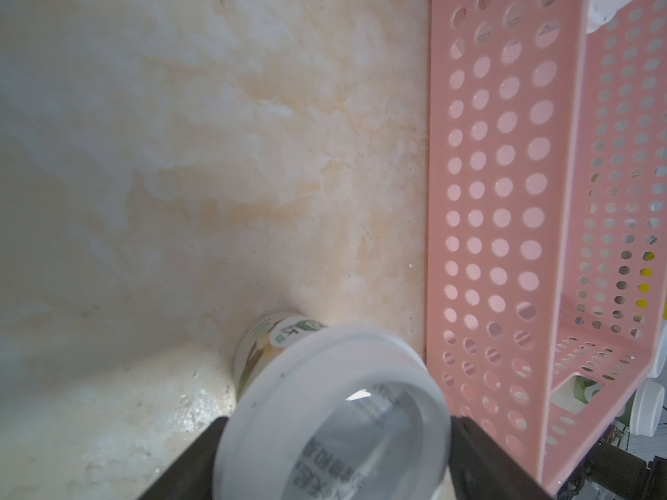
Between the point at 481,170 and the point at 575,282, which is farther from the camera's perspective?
the point at 575,282

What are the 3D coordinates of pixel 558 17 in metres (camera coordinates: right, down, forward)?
(0.093, -0.090, 0.120)

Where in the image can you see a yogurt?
[315, 359]

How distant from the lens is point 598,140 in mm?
284

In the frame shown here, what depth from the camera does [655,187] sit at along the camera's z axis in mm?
258

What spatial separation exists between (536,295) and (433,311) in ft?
0.216

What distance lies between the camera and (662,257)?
25.6 cm

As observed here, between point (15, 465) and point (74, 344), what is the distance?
0.040m

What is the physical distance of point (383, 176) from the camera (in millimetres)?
167

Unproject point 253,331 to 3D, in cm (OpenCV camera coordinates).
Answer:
(-3.5, 3.4, 12.4)

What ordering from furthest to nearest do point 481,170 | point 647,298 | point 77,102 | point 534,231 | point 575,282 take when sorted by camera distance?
point 575,282
point 647,298
point 481,170
point 534,231
point 77,102

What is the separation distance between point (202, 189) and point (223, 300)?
4.6cm

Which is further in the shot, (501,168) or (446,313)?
(446,313)

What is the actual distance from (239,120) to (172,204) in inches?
1.71

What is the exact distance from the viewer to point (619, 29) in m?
0.265

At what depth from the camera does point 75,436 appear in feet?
0.327

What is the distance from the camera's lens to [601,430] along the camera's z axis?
193mm

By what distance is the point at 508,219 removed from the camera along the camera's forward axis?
144 mm
